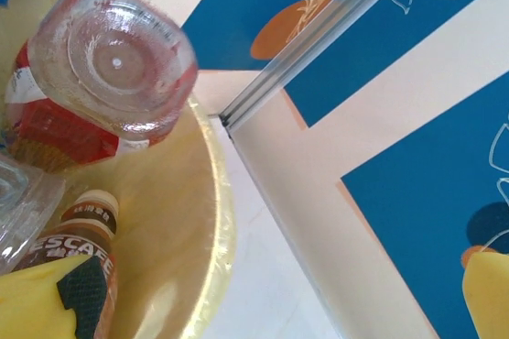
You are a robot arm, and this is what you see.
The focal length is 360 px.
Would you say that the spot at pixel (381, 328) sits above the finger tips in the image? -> no
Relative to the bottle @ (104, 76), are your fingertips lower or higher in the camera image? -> lower
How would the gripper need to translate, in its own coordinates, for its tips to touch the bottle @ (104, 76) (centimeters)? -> 7.2 cm to the left / 3.1 cm up / 7.2 cm forward
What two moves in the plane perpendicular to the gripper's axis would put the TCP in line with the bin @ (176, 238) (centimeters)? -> 6.1 cm to the left / 7.3 cm down
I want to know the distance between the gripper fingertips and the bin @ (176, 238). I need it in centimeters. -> ~13.4 cm
